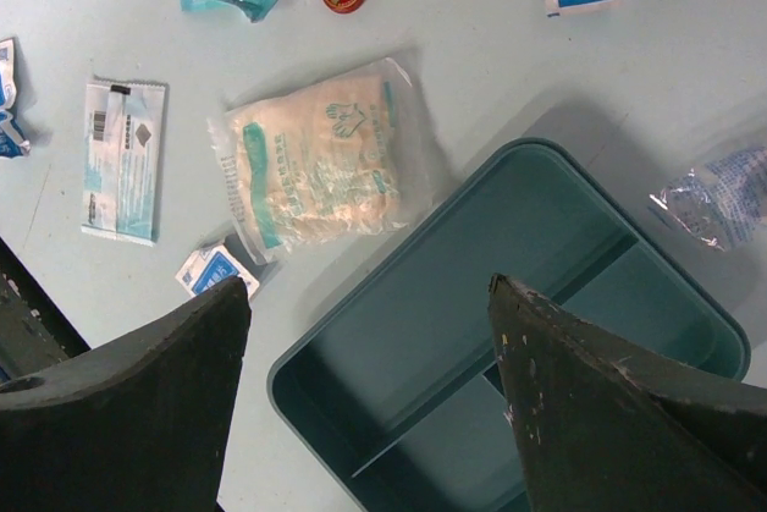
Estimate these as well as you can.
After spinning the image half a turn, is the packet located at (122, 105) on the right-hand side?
Yes
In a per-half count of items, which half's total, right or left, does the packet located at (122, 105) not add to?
Right
